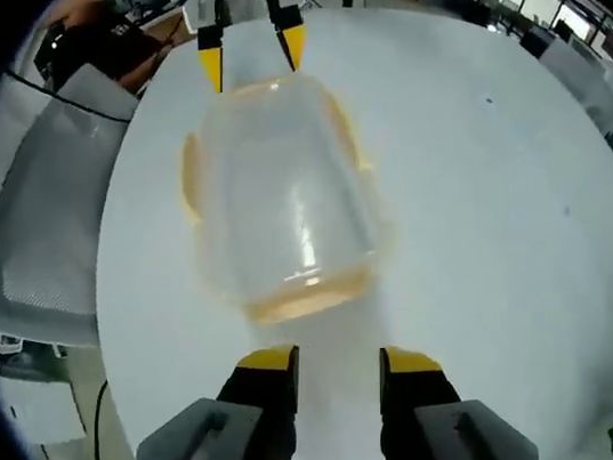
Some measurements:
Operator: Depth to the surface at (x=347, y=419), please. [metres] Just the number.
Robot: 0.142
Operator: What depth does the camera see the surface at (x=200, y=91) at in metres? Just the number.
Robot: 0.312
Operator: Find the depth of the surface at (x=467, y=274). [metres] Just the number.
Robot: 0.174
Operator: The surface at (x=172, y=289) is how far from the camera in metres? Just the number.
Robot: 0.195
